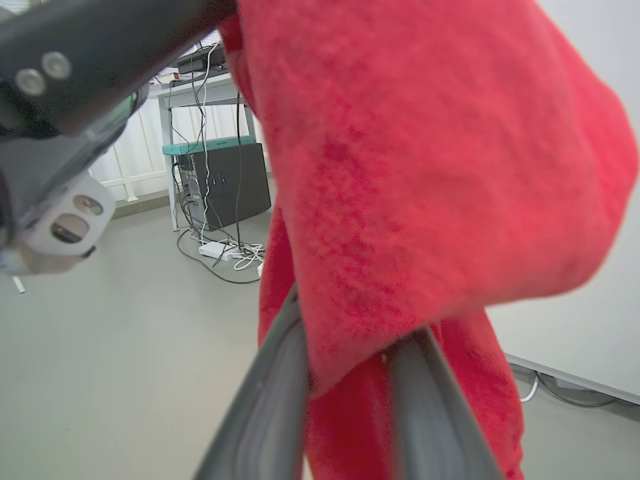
Operator: Estimate the real-world distance between pixel column 16, row 371 and pixel column 560, row 369. No need to be exact.
Robot: 1.44 meters
Operator: Estimate the real-world distance between pixel column 152, row 153 and the computer @ column 226, row 183. No need to be exact.
Robot: 0.87 meters
Operator: Estimate the real-world distance between pixel column 137, row 414 and pixel column 151, row 197. No need to be exact.
Robot: 2.05 meters
Operator: Estimate the real-world distance between pixel column 619, row 269 and pixel column 629, row 81. No need to be exact.
Robot: 0.31 meters
Operator: Which of the two, pixel column 629, row 81 or pixel column 151, row 197, is further from the camera?
Robot: pixel column 151, row 197
Operator: I want to know how far the computer @ column 226, row 183 is from the camera. No need to be exact.
Robot: 1.91 meters
Operator: For this photo, is pixel column 152, row 153 or pixel column 137, row 414 closer to the camera?
Robot: pixel column 137, row 414
